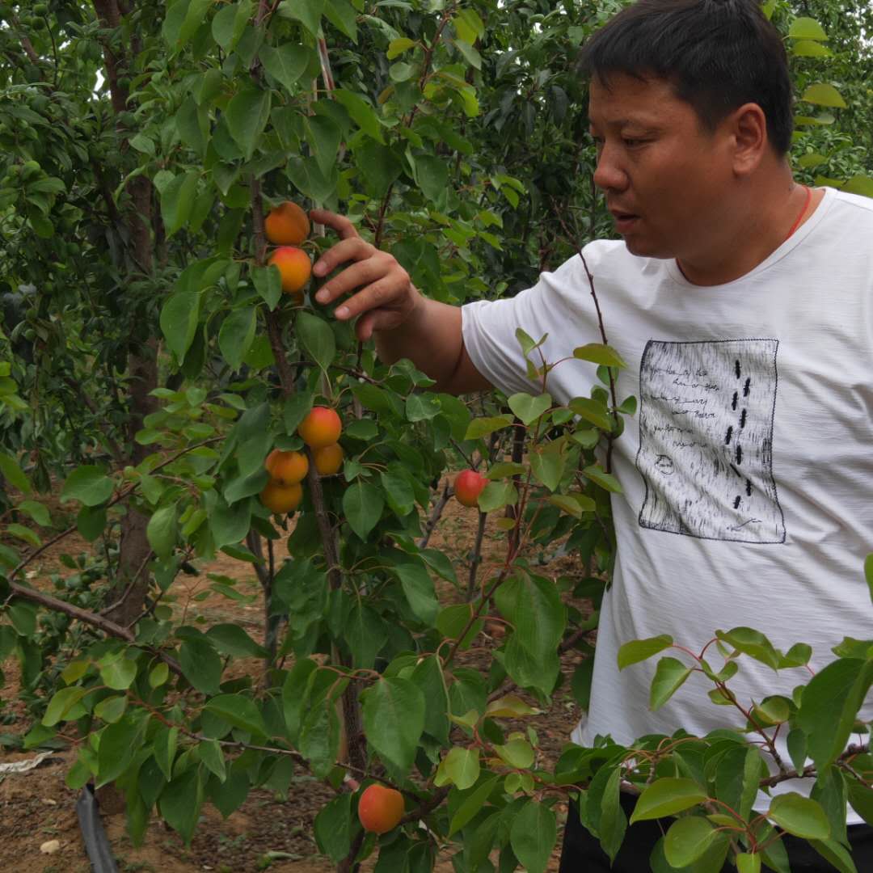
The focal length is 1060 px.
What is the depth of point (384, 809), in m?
1.567
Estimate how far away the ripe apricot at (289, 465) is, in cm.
146.2
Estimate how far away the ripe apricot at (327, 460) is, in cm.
152.8
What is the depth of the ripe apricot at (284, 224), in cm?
144.0
